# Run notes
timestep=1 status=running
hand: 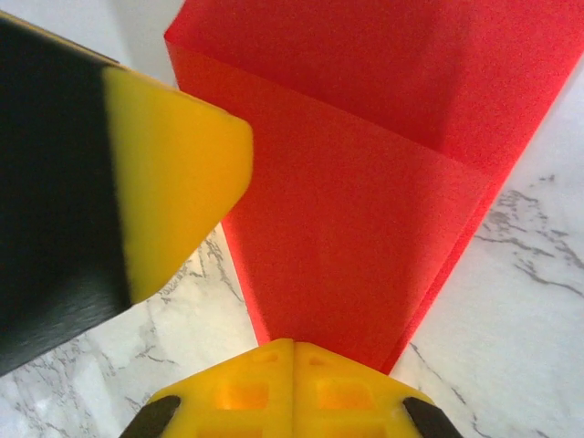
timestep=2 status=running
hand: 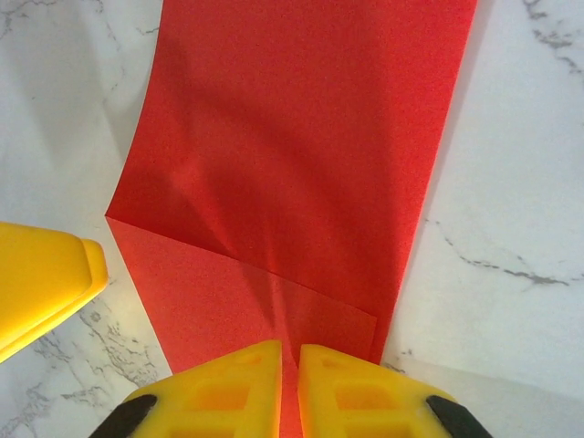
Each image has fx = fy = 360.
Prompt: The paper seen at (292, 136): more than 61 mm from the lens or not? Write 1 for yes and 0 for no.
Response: 1

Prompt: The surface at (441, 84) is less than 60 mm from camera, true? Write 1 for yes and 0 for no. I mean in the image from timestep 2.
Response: 0

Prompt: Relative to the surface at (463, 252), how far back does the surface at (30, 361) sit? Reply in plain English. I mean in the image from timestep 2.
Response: 81 mm behind.

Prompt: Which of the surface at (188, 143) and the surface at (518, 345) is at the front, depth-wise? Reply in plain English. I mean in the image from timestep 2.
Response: The closer one is the surface at (518, 345).

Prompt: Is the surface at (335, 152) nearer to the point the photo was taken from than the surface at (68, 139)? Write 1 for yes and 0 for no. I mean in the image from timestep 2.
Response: 1

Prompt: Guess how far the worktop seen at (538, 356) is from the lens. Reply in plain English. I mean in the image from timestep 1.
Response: It's about 70 mm away.

